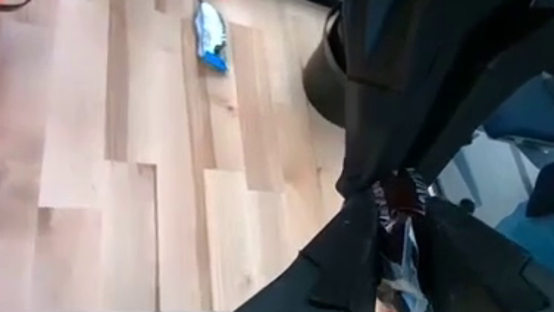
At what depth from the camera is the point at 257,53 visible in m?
0.577

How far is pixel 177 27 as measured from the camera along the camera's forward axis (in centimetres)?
53.6

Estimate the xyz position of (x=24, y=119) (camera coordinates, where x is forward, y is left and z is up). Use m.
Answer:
(0.417, 0.199, 0.030)

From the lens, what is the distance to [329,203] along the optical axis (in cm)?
52.7

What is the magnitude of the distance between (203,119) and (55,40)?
0.483ft

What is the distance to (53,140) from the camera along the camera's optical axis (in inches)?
16.58

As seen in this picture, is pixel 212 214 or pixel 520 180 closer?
pixel 212 214

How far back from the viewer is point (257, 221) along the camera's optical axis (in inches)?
18.70

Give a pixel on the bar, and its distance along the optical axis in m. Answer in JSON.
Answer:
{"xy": [401, 259], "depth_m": 0.091}

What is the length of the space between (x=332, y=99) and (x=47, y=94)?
11.08 inches

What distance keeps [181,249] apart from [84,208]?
8.3 centimetres

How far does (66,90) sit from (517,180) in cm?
225.4

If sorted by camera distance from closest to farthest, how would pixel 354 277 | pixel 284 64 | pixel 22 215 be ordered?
1. pixel 354 277
2. pixel 22 215
3. pixel 284 64

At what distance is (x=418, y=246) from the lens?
0.324ft

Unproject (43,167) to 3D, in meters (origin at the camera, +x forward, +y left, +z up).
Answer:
(0.407, 0.179, -0.008)

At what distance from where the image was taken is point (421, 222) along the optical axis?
0.101 meters

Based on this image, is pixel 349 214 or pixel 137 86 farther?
pixel 137 86

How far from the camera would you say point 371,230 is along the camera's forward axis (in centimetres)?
8.4
